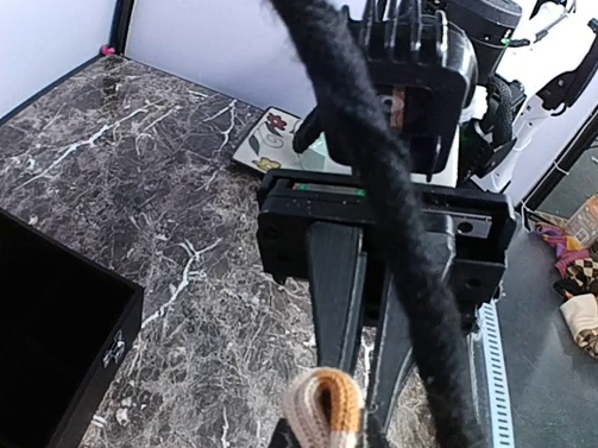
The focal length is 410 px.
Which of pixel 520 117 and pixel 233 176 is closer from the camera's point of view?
pixel 520 117

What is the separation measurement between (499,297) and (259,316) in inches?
14.96

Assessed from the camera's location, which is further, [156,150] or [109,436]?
[156,150]

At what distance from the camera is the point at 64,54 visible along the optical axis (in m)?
0.633

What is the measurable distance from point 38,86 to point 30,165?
8.97 inches

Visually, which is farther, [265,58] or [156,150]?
[265,58]

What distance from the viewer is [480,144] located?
230 millimetres

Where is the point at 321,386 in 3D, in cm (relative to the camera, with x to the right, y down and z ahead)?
(0.5, 3.6, 8.6)

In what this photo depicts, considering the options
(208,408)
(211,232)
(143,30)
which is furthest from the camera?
(143,30)

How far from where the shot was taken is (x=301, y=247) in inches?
6.22

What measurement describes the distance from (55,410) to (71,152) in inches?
14.97

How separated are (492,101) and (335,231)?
0.166 m

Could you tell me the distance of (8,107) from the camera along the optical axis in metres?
0.536

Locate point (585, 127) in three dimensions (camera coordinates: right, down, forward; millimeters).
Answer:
(613, -206, 710)

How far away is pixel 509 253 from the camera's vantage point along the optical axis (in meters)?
0.735

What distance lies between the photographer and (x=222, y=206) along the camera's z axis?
0.556 metres

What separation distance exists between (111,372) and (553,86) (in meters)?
0.543

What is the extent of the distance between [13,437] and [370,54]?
33.7 cm

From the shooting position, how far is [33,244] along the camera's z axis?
0.328 m

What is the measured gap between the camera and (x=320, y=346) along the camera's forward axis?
4.79 inches

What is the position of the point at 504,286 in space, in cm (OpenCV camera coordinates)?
(36.1, 11.2, 65.1)

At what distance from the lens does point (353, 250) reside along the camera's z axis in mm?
135

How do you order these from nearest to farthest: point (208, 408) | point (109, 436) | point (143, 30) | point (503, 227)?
point (503, 227) → point (109, 436) → point (208, 408) → point (143, 30)
